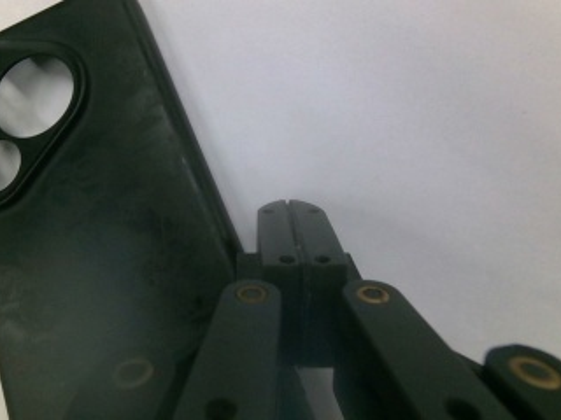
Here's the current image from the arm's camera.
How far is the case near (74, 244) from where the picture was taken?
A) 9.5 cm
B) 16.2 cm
A) 9.5 cm

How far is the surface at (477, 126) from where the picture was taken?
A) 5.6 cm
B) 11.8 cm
B) 11.8 cm

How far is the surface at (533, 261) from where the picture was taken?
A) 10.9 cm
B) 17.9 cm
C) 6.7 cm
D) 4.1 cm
A) 10.9 cm

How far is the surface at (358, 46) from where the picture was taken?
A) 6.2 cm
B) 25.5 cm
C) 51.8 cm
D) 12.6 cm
D) 12.6 cm

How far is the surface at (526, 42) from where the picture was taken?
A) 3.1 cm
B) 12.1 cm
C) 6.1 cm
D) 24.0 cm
B) 12.1 cm

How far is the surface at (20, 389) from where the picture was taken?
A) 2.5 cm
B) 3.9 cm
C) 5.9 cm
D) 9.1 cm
D) 9.1 cm

